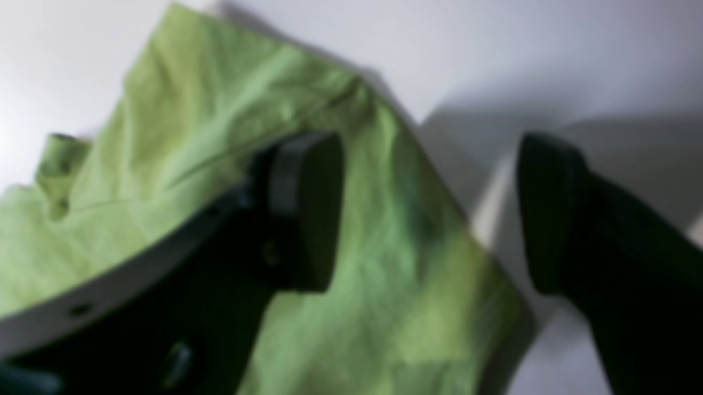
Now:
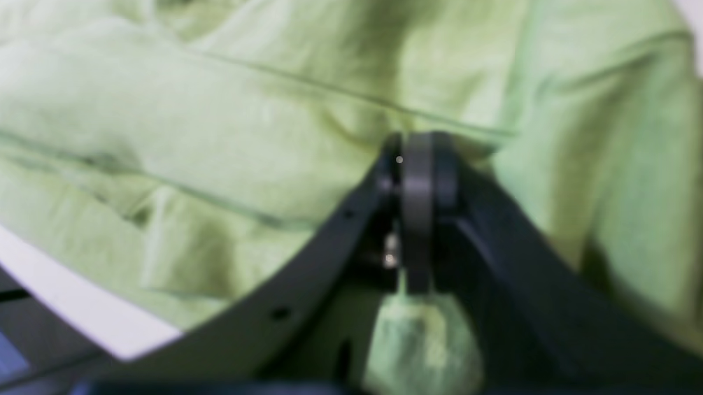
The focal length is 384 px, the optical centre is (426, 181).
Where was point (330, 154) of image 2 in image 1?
out of view
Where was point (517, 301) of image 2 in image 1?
on the gripper
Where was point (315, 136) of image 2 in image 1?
out of view
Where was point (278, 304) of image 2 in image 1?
on the gripper
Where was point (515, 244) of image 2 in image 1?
on the gripper
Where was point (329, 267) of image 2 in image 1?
on the gripper
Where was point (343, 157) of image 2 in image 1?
out of view
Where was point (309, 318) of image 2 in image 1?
on the gripper
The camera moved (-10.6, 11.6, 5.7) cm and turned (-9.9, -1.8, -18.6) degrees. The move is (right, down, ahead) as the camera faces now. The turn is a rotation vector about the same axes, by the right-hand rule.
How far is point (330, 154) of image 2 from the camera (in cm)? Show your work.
In image 1: out of view, so can't triangulate
Depth ≈ 12.8 cm
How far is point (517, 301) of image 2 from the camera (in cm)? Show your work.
In image 1: it moves with the camera, so can't triangulate
Depth ≈ 6.1 cm
